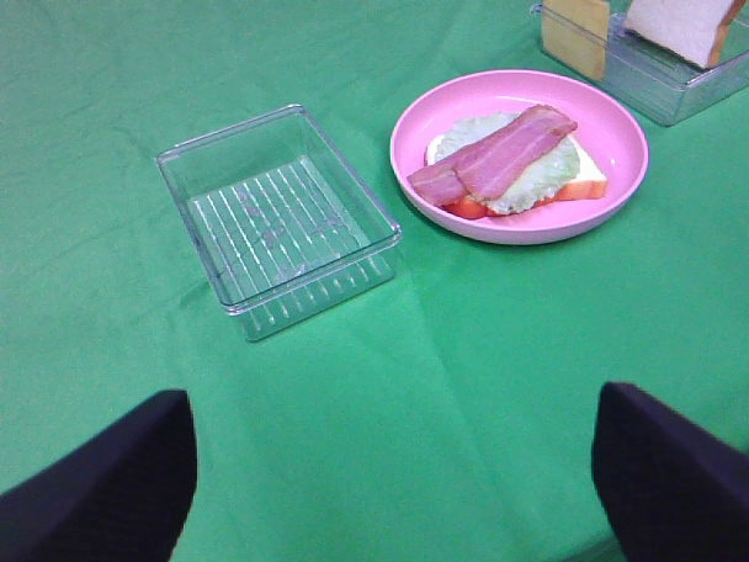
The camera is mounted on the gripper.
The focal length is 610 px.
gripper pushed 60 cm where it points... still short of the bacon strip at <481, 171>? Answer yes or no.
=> No
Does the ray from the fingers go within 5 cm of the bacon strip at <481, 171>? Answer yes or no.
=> No
